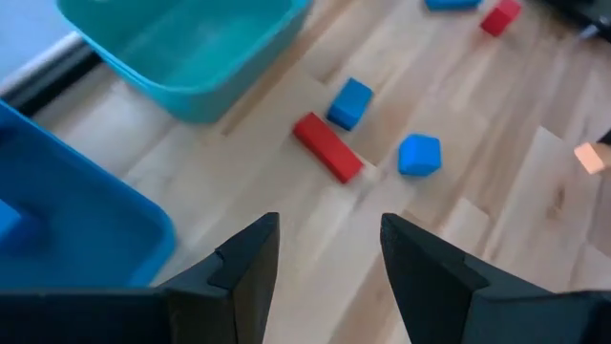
(1) How big is the sideways gap from the hand to the red bar block seen at 312,132, and which way? Reply in plain English.
Solution: The horizontal offset in the image from the tool tip to the red bar block seen at 312,132 is 0.006 m to the left.
(2) How big is the sideways gap from the hand to the small blue block seen at 348,105, and which way? Reply in plain English.
Solution: The horizontal offset in the image from the tool tip to the small blue block seen at 348,105 is 0.029 m to the right.
(3) Compute the up-down displacement of the small blue block seen at 348,105 from the gripper's pointing axis in the tool frame. Reply in plain English.
Solution: The up/down move of the end effector in its own frame that lines it up with the small blue block seen at 348,105 is 0.016 m up.
